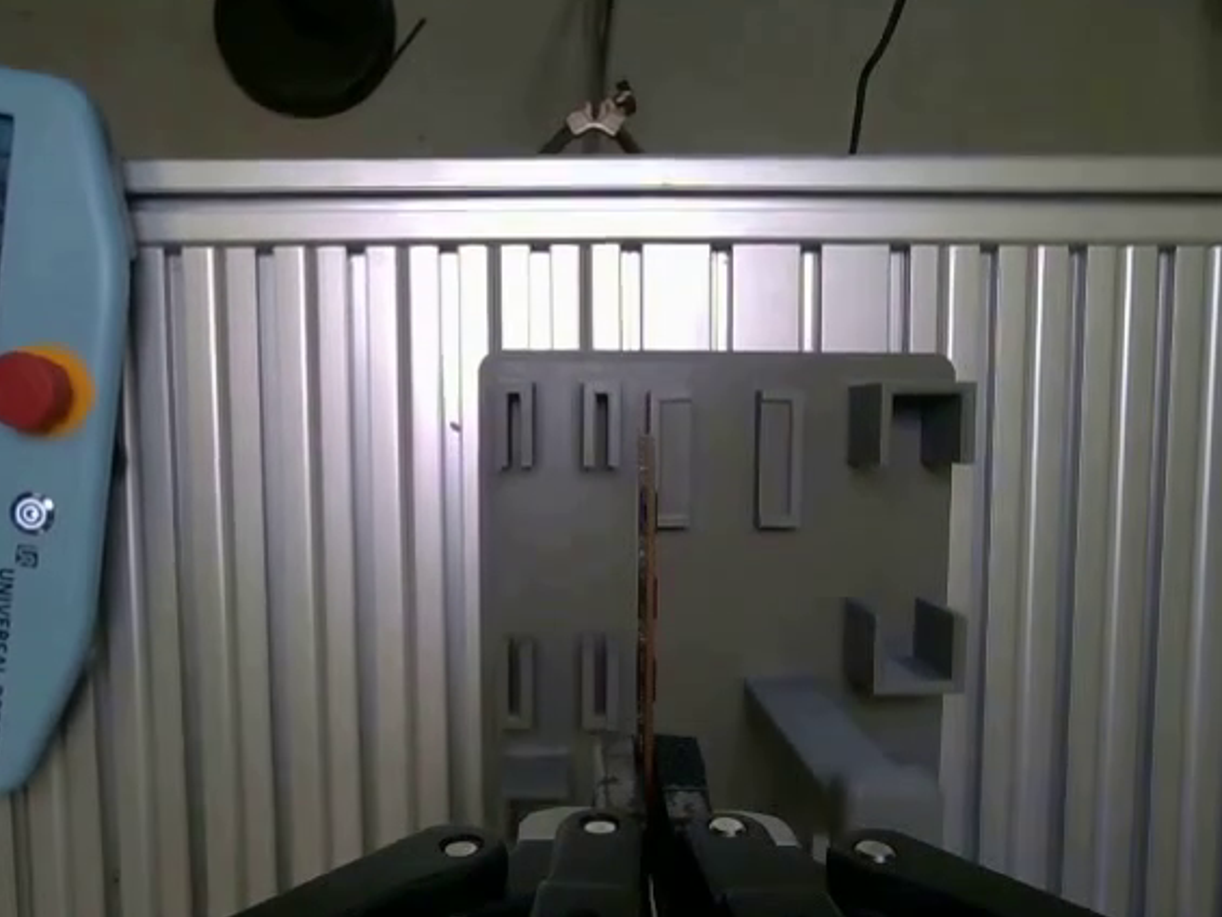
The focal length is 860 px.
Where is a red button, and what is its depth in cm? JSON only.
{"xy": [24, 390], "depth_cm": 31.9}
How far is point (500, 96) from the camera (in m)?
1.150
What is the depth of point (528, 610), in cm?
37.3
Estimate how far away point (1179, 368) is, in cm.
37.8
